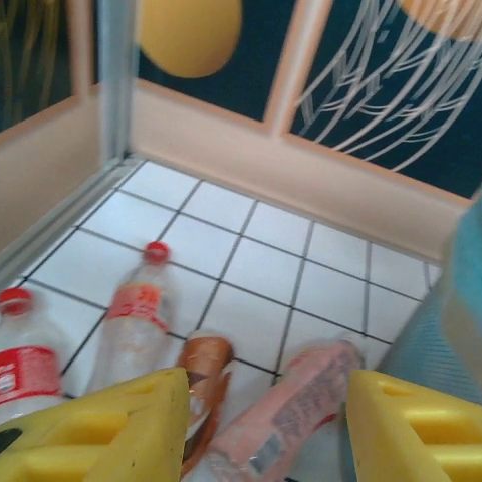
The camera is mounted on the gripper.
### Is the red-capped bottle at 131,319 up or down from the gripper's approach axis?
Down.

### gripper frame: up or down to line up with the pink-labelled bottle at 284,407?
Down.

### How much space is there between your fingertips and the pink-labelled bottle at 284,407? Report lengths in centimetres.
27.3 cm.

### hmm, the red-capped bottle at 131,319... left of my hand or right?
Left.

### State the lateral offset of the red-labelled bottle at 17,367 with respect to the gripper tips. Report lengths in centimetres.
Left: 19.6 cm.

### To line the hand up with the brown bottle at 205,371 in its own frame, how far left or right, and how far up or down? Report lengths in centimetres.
Left: 5.3 cm, down: 18.5 cm.

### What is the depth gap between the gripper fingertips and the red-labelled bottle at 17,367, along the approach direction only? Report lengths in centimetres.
16.5 cm.

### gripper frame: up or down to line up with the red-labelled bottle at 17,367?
Down.

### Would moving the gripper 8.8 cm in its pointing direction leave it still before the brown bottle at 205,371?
Yes.

